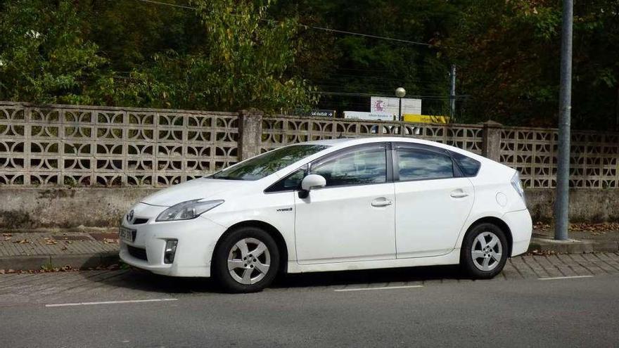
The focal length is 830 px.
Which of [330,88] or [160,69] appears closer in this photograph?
[160,69]

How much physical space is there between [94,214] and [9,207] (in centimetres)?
117

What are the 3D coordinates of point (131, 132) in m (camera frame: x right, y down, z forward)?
(-2.63, -0.61, 12.32)

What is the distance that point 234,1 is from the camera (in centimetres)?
1644

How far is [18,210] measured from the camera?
11.6 meters

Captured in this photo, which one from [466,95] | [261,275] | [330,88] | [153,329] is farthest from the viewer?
[330,88]

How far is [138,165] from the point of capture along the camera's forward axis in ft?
40.5

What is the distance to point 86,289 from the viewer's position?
8430mm

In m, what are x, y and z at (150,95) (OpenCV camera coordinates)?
(-2.79, -1.37, 14.62)

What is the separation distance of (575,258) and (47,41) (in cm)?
1048

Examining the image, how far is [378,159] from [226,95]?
5503 millimetres

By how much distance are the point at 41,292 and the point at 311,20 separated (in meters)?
43.3

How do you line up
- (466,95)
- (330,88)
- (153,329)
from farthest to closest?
(330,88), (466,95), (153,329)

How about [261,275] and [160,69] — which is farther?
[160,69]

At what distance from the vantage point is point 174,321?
6.91 meters

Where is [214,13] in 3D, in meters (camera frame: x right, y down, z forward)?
(-1.70, -2.87, 14.86)

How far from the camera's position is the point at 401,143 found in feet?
30.7

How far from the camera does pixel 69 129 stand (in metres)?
12.0

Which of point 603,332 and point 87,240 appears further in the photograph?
point 87,240

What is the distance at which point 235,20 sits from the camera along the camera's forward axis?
1466 cm

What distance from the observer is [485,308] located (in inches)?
303

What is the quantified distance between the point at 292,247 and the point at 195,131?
4.71 metres

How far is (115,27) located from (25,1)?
25.6 m
